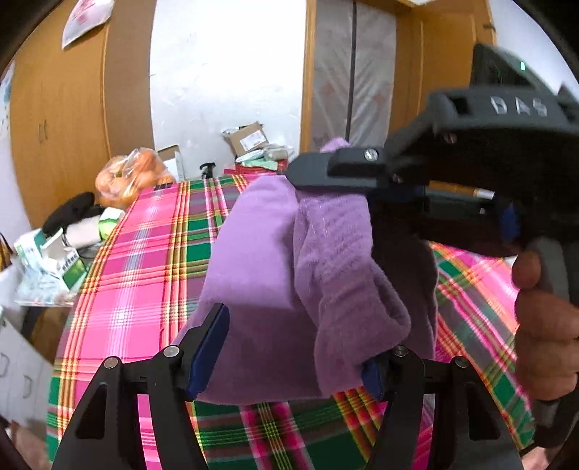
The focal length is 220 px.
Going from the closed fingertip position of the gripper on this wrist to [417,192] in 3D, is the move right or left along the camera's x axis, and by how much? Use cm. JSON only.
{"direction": "right", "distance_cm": 6.3}

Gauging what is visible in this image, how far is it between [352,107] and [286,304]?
1.830 m

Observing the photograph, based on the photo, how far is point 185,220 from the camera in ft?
1.209

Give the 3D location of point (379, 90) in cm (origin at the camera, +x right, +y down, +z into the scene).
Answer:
(74.6, -129.7, 137.6)

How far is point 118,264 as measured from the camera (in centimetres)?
26.4

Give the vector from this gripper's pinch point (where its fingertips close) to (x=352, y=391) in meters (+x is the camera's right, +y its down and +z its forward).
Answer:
(0.054, 0.086, 0.024)

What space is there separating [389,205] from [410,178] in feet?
0.102

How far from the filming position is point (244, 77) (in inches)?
39.90

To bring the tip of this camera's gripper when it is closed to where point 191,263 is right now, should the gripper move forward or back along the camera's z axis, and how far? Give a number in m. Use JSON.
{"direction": "forward", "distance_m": 0.148}

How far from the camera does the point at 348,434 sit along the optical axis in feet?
0.406

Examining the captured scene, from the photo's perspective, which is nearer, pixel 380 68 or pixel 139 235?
pixel 139 235

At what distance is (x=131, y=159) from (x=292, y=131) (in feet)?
3.264

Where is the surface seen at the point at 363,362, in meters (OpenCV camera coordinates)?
(0.030, 0.045, 0.076)

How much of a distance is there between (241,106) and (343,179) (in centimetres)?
136.3

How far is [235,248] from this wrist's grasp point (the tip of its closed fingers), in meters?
0.052

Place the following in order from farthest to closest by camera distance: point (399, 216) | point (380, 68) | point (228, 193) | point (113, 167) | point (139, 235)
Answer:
point (380, 68), point (113, 167), point (228, 193), point (139, 235), point (399, 216)

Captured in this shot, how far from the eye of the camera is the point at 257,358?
117mm

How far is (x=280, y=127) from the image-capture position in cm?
125.1

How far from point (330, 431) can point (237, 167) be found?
3.999 feet

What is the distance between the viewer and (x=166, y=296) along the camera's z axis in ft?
0.753

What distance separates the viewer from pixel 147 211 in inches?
15.69

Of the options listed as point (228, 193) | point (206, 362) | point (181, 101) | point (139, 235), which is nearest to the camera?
point (206, 362)

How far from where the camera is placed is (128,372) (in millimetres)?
61

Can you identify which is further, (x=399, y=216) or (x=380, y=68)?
(x=380, y=68)

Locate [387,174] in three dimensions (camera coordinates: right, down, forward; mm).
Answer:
(39, -29, 78)

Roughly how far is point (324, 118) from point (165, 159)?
3.854 ft
